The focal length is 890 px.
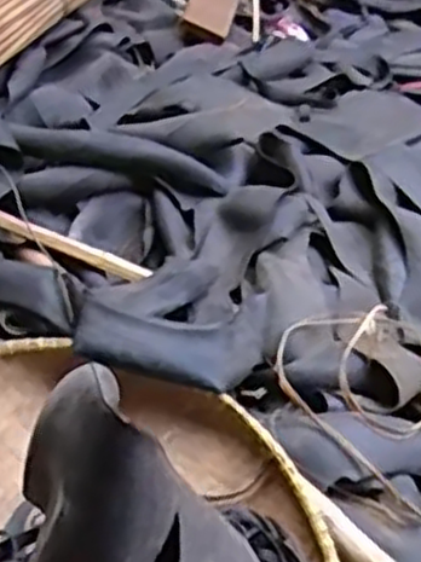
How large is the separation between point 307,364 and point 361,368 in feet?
0.210

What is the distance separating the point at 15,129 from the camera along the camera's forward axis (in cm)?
126.6

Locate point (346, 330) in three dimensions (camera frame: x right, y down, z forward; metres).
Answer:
(0.170, 0.060, 1.182)

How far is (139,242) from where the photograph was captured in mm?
1282

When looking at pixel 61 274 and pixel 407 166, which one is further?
pixel 407 166

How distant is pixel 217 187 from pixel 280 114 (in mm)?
222

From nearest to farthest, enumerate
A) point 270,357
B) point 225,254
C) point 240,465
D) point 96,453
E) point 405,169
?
point 96,453
point 240,465
point 270,357
point 225,254
point 405,169

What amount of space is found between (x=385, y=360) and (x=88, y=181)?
472 mm

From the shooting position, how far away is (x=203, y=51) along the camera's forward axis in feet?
5.169

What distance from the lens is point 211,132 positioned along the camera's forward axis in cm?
132.2

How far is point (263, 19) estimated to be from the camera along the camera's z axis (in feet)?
5.584

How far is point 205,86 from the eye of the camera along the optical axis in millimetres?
1479

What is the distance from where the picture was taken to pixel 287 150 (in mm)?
1347

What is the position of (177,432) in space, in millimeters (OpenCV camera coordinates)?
(-39, 165, 1009)

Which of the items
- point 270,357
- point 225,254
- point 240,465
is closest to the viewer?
point 240,465

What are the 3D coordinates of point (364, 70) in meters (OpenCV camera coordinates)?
(0.274, -0.379, 1.617)

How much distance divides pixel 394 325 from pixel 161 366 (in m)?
0.363

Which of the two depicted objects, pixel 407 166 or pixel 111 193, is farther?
pixel 407 166

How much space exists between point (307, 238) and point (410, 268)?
14.3 centimetres

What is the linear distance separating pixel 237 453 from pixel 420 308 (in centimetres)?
38.4

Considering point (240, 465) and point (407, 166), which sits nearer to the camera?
point (240, 465)

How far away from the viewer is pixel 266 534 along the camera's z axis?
893 mm

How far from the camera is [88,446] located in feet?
1.206
